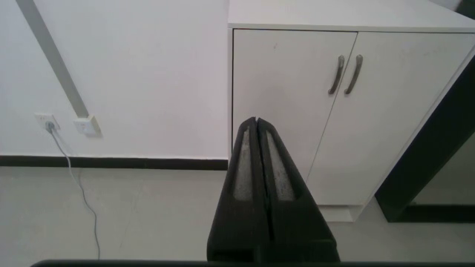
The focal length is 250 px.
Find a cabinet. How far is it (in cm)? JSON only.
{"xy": [297, 96], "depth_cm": 60.3}
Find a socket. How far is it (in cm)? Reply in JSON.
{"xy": [47, 122], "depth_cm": 103.5}
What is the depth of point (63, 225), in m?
1.024
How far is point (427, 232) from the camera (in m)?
1.057
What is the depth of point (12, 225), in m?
1.020
